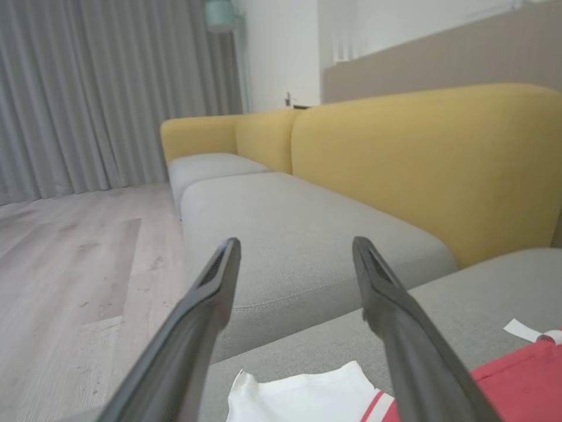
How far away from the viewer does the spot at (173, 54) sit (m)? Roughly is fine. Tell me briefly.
The depth of the spot at (173, 54) is 3.1 m.
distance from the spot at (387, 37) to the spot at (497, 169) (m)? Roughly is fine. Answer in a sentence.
The 3D distance between the spot at (387, 37) and the spot at (497, 169) comes to 1.3 m.
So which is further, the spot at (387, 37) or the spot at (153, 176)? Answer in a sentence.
Of the pair the spot at (387, 37) and the spot at (153, 176), the one farther out is the spot at (153, 176).
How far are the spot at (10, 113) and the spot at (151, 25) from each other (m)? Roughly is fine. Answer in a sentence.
The direct distance between the spot at (10, 113) and the spot at (151, 25) works out to 1.6 m.
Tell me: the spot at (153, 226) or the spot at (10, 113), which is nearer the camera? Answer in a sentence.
From the camera's viewpoint, the closer of the spot at (153, 226) and the spot at (10, 113) is the spot at (153, 226).
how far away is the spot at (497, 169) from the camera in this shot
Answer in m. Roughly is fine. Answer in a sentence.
Looking through the camera, the spot at (497, 169) is about 0.6 m away.
